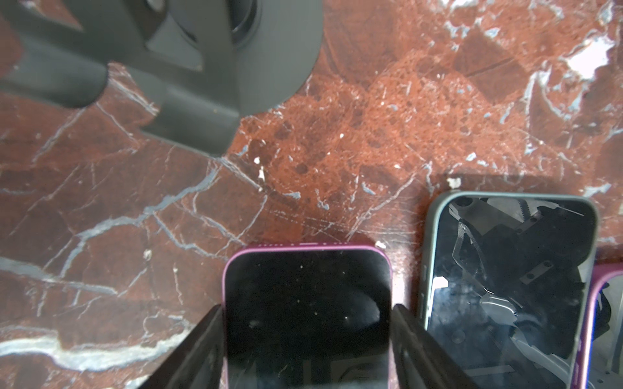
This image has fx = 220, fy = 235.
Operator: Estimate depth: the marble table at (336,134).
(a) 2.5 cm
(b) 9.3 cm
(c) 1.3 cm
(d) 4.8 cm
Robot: b
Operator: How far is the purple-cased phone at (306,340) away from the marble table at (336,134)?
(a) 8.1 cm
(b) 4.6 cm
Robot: a
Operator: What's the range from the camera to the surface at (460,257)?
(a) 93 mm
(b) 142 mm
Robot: a
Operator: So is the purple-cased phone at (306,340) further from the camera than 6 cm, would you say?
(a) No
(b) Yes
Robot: b
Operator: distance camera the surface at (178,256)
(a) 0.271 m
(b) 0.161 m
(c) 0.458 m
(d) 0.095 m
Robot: d
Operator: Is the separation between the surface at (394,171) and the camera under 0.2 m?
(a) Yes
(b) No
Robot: a
